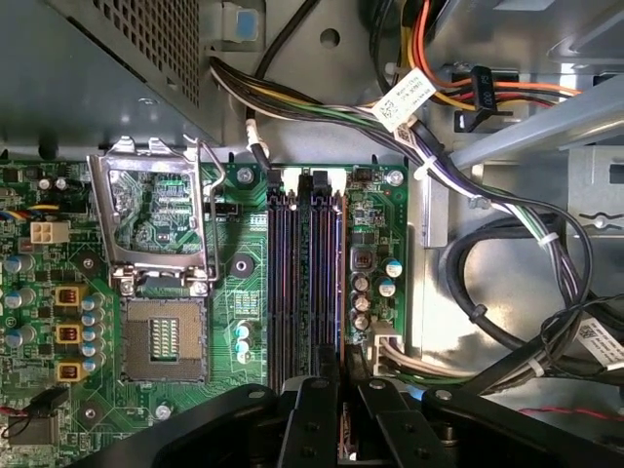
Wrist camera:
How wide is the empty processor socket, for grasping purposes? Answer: Approximately 40mm.
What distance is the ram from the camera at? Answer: About 173mm from the camera.
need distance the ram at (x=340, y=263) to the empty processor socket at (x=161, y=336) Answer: 96mm
